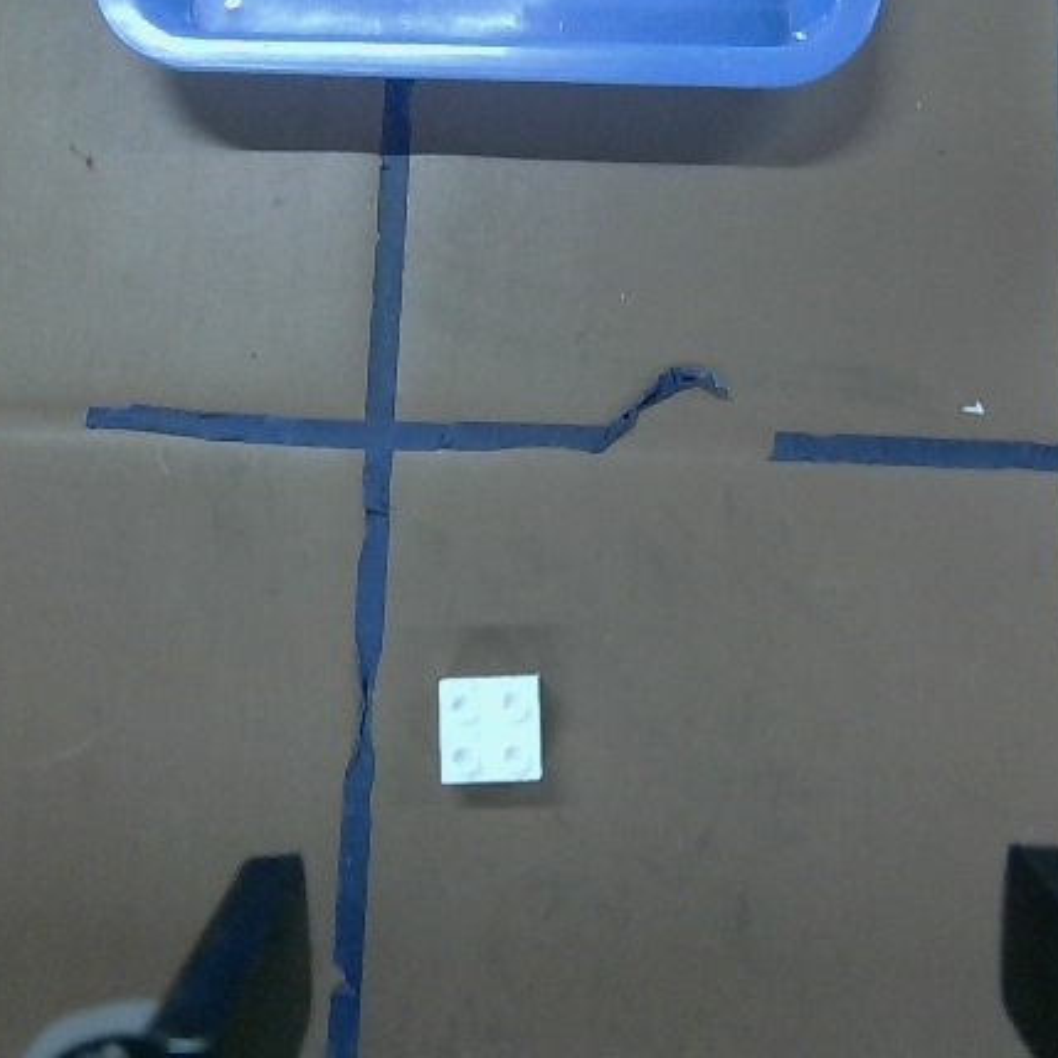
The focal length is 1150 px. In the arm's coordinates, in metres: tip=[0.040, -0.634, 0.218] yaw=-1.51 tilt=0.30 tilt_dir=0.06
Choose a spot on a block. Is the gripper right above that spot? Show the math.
Block: at (492, 713)
Where the gripper would land: (607, 770)
Error right in the picture: about -0.036 m
Error up in the picture: about 0.019 m
Picture right, in the arm's axes = (cos(yaw), sin(yaw)) = (cos(-1.51), sin(-1.51)) = (0.061, -0.998)
Picture up, in the arm's axes = (-sin(yaw), cos(yaw)) = (0.998, 0.061)
Move = error right * picture right + error up * picture up = -0.036 * (0.061, -0.998) + 0.019 * (0.998, 0.061) = (0.017, 0.037) m
Goal = tip + move = (0.040, -0.634) + (0.017, 0.037) = (0.057, -0.597) m
Distance to move = sqrt(0.017^2 + 0.037^2) = 0.041 m
Lined up (within 0.02 m)? 0.041 >= 0.02, so no
